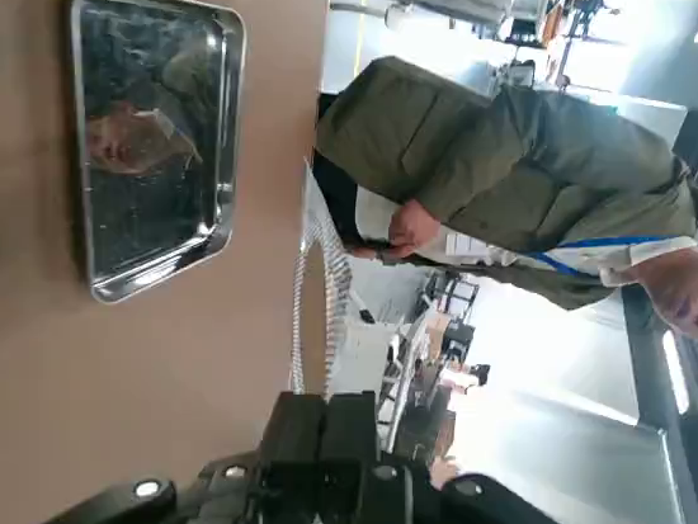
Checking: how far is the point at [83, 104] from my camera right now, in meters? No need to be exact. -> 0.38
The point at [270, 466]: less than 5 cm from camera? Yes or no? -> no
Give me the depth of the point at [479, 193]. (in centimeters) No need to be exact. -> 88
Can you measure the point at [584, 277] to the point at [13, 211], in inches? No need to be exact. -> 39
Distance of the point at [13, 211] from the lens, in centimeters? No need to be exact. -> 36
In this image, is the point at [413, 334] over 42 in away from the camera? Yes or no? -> yes
